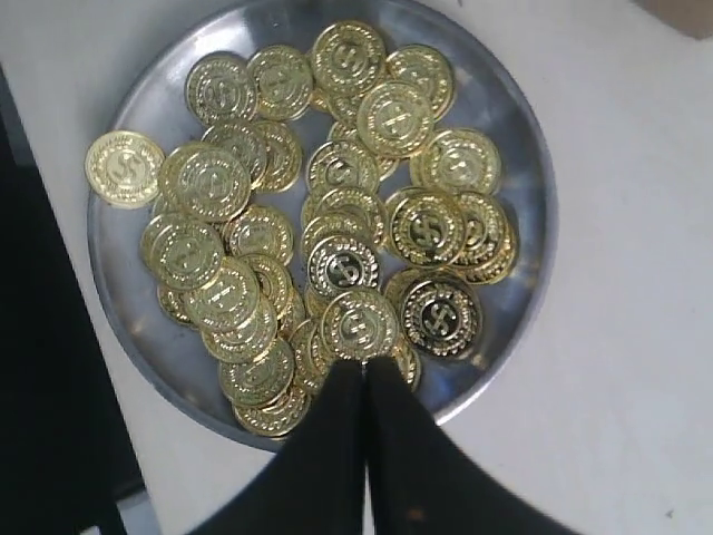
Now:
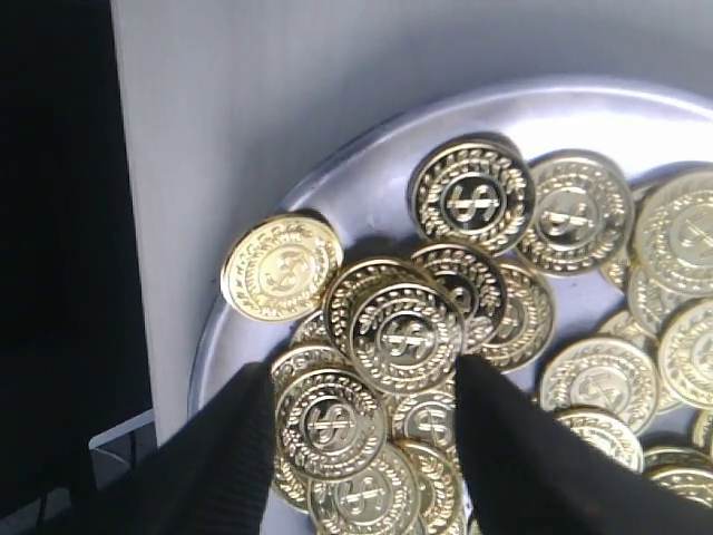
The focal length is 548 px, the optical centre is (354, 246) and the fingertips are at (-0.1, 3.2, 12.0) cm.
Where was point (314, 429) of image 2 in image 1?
[177, 261]
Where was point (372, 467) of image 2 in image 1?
[222, 273]
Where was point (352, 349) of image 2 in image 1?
[185, 203]
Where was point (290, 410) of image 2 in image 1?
[159, 257]
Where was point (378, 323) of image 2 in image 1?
[193, 181]
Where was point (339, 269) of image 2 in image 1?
[163, 160]
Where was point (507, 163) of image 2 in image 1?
[226, 65]
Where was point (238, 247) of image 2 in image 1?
[87, 157]
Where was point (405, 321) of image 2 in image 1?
[207, 174]
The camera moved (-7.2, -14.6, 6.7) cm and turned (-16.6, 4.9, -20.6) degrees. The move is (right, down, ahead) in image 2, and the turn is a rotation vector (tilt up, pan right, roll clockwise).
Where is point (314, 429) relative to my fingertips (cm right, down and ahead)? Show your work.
Match in image 1: (177, 261)
Lens distortion: small
With the camera's turn undone = (177, 261) rotated by (16.6, -4.9, 20.6) degrees = (150, 21)
Disparity in y = 21 - 429 = -408 px
Pixels from centre = 21 - 246 = -225 px
Depth = (focal length * move down - pixels from centre * move ahead) / disparity = (548 * (-14.6) - (-225) * 6.7) / (-408) = (-8000.8 - (-1507.5)) / (-408) = -6493.3 / (-408) = 15.9 cm
Right of the camera = (x - centre x) * depth / focal length = (314 - 354) * 15.9 / 548 = -1.2 cm
Down from the camera = (y - centre y) * depth / focal length = (429 - 246) * 15.9 / 548 = 5.3 cm
Offset = (right, down, depth) - fingertips = (-1.2, 5.3, 15.9) - (-0.1, 3.2, 12.0) = (-1.1, 2.1, 3.9) cm
Between the fingers? no
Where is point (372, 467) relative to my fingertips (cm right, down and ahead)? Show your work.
Match in image 1: (222, 273)
Lens distortion: small
With the camera's turn undone = (222, 273) rotated by (16.6, -4.9, 20.6) degrees = (194, 52)
Disparity in y = 52 - 467 = -415 px
Pixels from centre = 52 - 246 = -194 px
Depth = (focal length * move down - pixels from centre * move ahead) / disparity = (548 * (-14.6) - (-194) * 6.7) / (-415) = (-8000.8 - (-1299.8)) / (-415) = -6701 / (-415) = 16.1 cm
Right of the camera = (x - centre x) * depth / focal length = (372 - 354) * 16.1 / 548 = 0.5 cm
Down from the camera = (y - centre y) * depth / focal length = (467 - 246) * 16.1 / 548 = 6.5 cm
Offset = (right, down, depth) - fingertips = (0.5, 6.5, 16.1) - (-0.1, 3.2, 12.0) = (0.6, 3.3, 4.1) cm
Between the fingers? no
